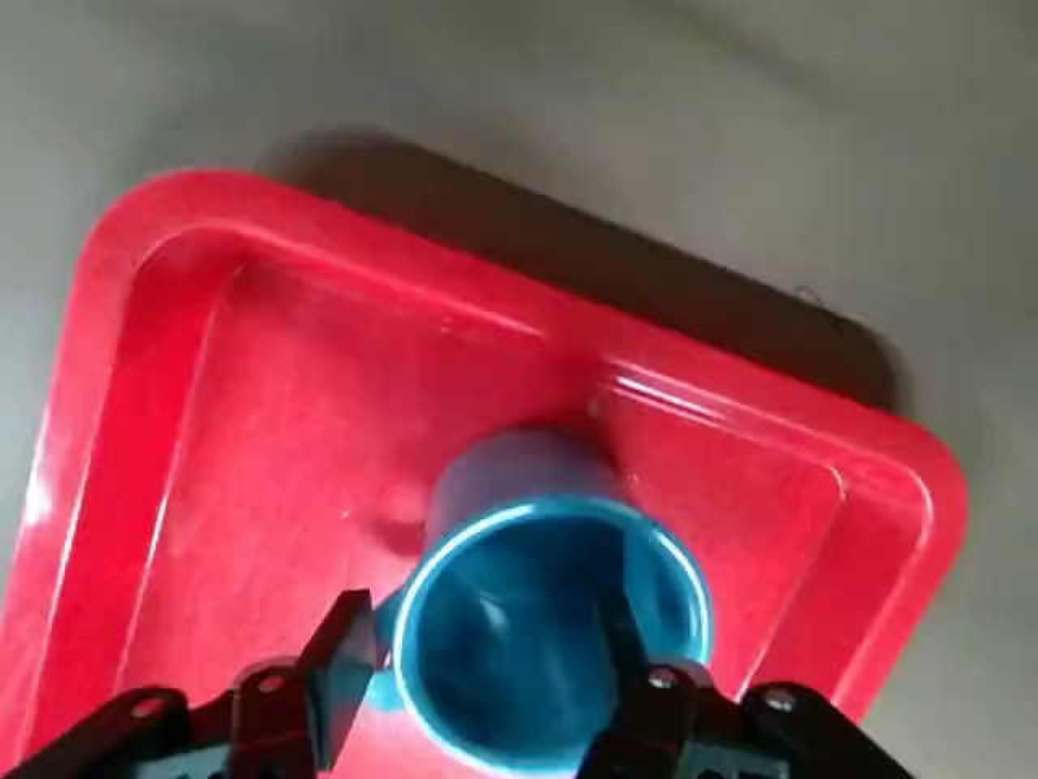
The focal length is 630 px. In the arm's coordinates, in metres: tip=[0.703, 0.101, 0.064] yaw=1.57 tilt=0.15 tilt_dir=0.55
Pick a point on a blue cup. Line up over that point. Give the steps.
Blue cup: pixel (503, 669)
Going straight down, the gripper lands at: (483, 530)
Gap right in the image ≈ 0.005 m
Gap up in the image ≈ -0.027 m
Image right, in the arm's axes = (cos(yaw), sin(yaw)) = (cos(1.57), sin(1.57)) = (0.001, 1.000)
Image up, in the arm's axes = (-sin(yaw), cos(yaw)) = (-1.000, 0.001)
Move = gap right × image right + gap up × image up = 0.005 × (0.001, 1.000) + (-0.027) × (-1.000, 0.001) = (0.027, 0.005) m
Goal = tip + move = (0.703, 0.101) + (0.027, 0.005) = (0.730, 0.106) m
Distance to move = √(0.027² + 0.005²) = 0.027 m
Already lined up (within 0.02 m)? 0.027 ≥ 0.02, so no
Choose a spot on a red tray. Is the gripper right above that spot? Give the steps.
Red tray: pixel (279, 361)
Going straight down, the gripper lands at: (483, 530)
Gap right in the image ≈ -0.060 m
Gap up in the image ≈ 0.054 m
Image right, in the arm's axes = (cos(yaw), sin(yaw)) = (cos(1.57), sin(1.57)) = (0.001, 1.000)
Image up, in the arm's axes = (-sin(yaw), cos(yaw)) = (-1.000, 0.001)
Move = gap right × image right + gap up × image up = -0.060 × (0.001, 1.000) + 0.054 × (-1.000, 0.001) = (-0.054, -0.060) m
Goal = tip + move = (0.703, 0.101) + (-0.054, -0.060) = (0.649, 0.041) m
Distance to move = √((-0.054)² + (-0.060)²) = 0.081 m
Lined up (within 0.02 m)? 0.081 ≥ 0.02, so no
